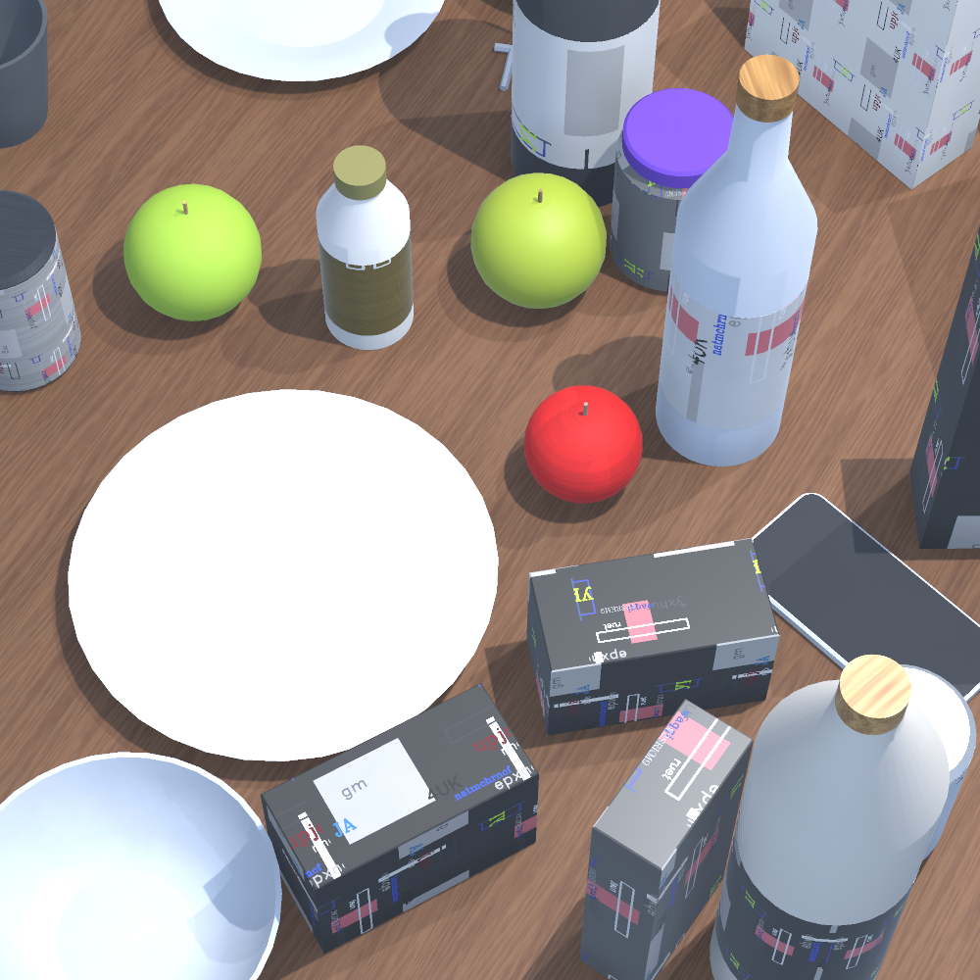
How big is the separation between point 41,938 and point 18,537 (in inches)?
9.97

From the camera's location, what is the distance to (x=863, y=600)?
4.467ft

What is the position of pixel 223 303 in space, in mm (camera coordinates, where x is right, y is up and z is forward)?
(-161, 113, 1438)

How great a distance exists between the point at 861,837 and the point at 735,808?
0.17 m

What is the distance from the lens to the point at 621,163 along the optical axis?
141.8 centimetres

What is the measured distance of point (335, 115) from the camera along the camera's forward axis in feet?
5.13

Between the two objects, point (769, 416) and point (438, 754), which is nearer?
point (438, 754)

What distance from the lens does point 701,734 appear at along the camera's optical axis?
3.724 ft

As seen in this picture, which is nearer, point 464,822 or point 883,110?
point 464,822

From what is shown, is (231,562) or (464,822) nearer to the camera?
(464,822)

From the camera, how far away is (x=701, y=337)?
131.9cm

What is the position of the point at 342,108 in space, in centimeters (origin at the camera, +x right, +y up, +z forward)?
(-9.7, 25.2, 156.8)

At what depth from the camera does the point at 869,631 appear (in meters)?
1.35

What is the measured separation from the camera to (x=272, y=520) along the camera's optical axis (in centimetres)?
139.4

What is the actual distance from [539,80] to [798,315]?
0.23 m

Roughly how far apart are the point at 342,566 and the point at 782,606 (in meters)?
0.26

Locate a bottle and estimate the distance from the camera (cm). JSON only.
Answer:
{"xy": [830, 829], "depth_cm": 103.0}

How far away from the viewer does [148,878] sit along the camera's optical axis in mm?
1274
